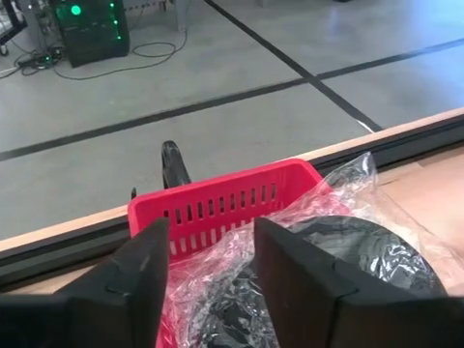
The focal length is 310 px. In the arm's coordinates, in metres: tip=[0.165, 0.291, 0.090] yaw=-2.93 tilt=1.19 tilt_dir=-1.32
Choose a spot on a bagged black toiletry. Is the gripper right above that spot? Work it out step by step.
Bagged black toiletry: pixel (369, 253)
Spot straight below the gripper: (218, 291)
Error right in the picture ~ 0.065 m
Error up in the picture ~ 0.008 m
Picture right, in the arm's axes = (cos(yaw), sin(yaw)) = (cos(-2.93), sin(-2.93)) = (-0.978, -0.210)
Picture up, in the arm's axes = (-sin(yaw), cos(yaw)) = (0.210, -0.978)
Move = error right * picture right + error up * picture up = 0.065 * (-0.978, -0.210) + 0.008 * (0.210, -0.978) = (-0.062, -0.021) m
Target = tip + move = (0.165, 0.291) + (-0.062, -0.021) = (0.103, 0.270) m
Distance to move = sqrt((-0.062)**2 + (-0.021)**2) = 0.065 m
Lined up (within 0.02 m)? 0.065 >= 0.02, so no
